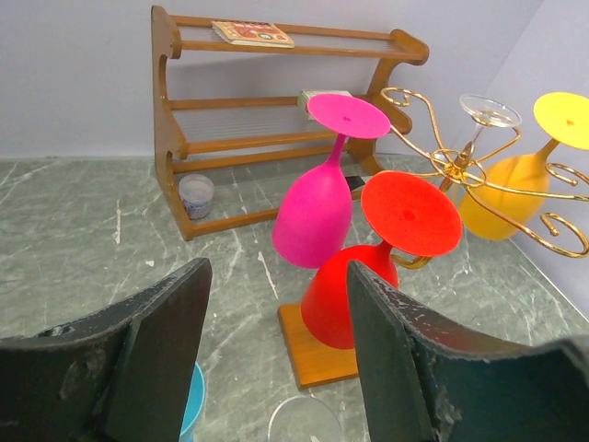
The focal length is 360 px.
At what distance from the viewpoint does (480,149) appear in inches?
37.61

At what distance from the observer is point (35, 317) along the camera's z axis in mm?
462

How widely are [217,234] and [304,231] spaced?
0.30 metres

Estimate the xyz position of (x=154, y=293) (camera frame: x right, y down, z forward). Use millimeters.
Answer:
(-40, 20, 104)

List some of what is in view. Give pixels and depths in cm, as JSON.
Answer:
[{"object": "rack", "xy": [460, 168], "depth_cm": 33.3}]

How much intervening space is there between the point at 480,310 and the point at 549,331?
0.14m

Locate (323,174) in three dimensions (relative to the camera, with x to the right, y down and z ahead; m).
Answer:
(0.029, -0.048, 0.352)

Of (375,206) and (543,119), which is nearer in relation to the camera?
(375,206)

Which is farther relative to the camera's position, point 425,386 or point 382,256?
point 382,256

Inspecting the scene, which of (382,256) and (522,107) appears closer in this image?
(382,256)

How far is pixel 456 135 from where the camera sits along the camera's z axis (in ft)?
3.35

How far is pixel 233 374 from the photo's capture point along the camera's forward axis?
470mm

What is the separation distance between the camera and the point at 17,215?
565mm

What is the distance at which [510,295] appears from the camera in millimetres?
700

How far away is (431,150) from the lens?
1.05m

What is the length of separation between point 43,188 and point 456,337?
0.72 m

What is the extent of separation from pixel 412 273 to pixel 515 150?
0.46m

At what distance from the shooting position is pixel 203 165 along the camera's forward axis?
2.441 feet
